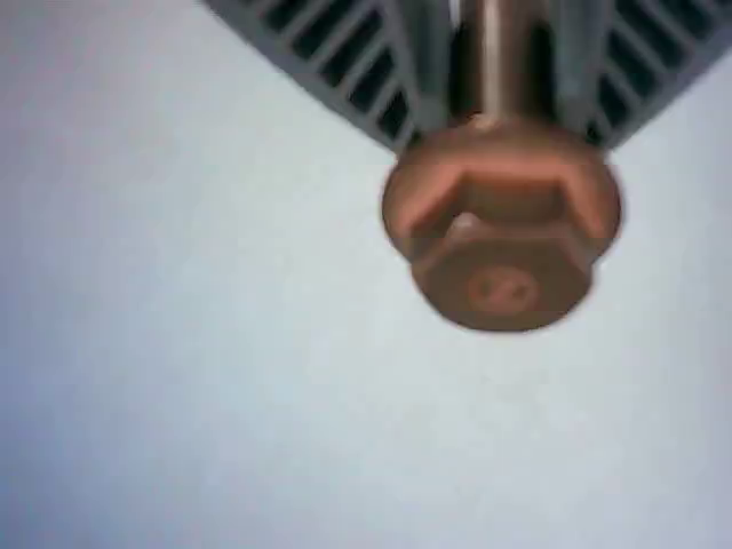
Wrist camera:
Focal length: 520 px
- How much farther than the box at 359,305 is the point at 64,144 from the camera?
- I don't see the box anywhere in the frame.
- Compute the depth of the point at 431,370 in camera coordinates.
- 0.236 metres
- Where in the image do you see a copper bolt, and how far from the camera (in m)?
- 504,229, 0.064 metres
